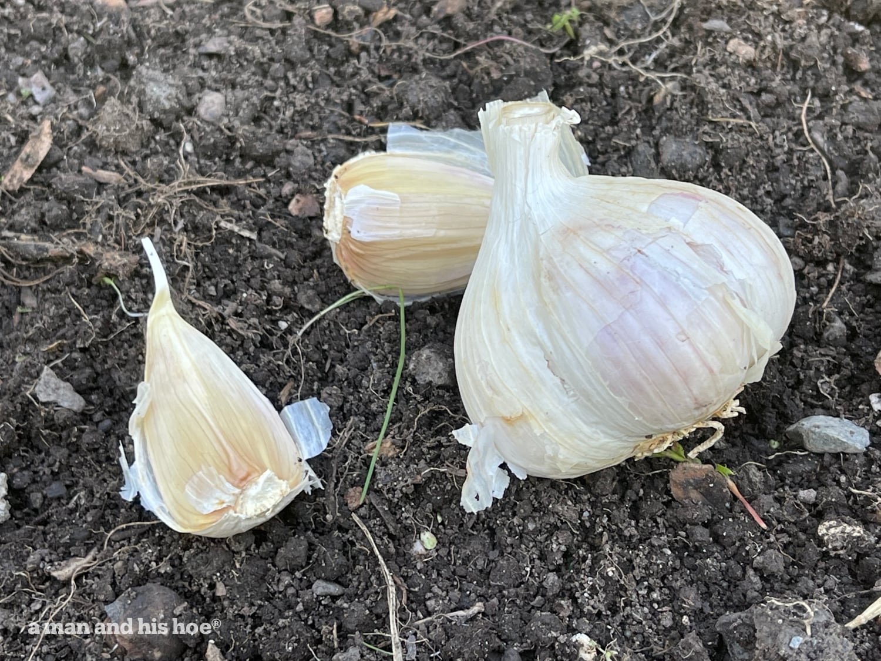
If you measured from the camera, how much farther would the point at x=199, y=232 be than the small gray rock seen at x=829, y=435? In centimeters, please.
About 2.6 cm.

What's the z-distance of the dry twig seen at x=816, y=148 from the camera? In centimeters, please.
About 19.0 cm.

What is the depth value of the point at x=703, y=22? In centimeters, please.
About 20.4 cm.

does the point at x=197, y=303 exceed 30 cm in distance from the camera
True or false?
False.

Please report the distance between the lens and the point at x=201, y=389. In centimeters, please.
About 16.5 cm.

